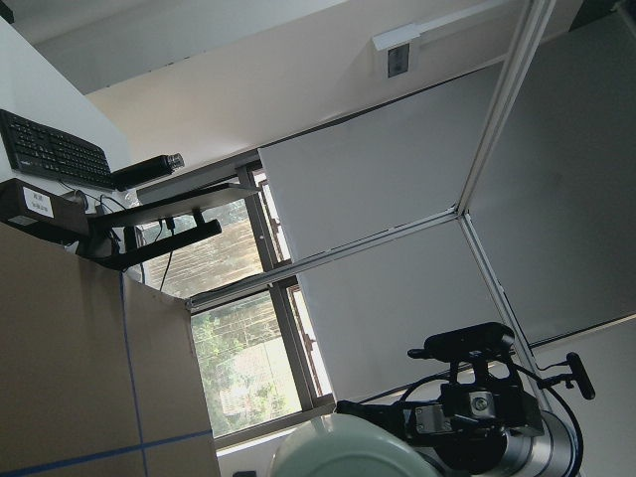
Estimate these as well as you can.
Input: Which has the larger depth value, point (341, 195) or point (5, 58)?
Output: Point (341, 195)
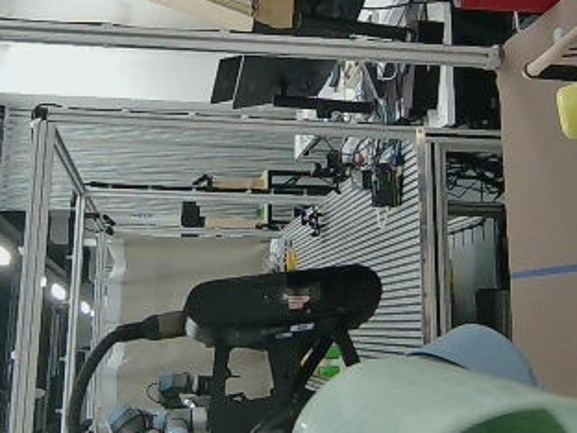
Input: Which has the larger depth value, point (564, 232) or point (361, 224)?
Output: Point (361, 224)
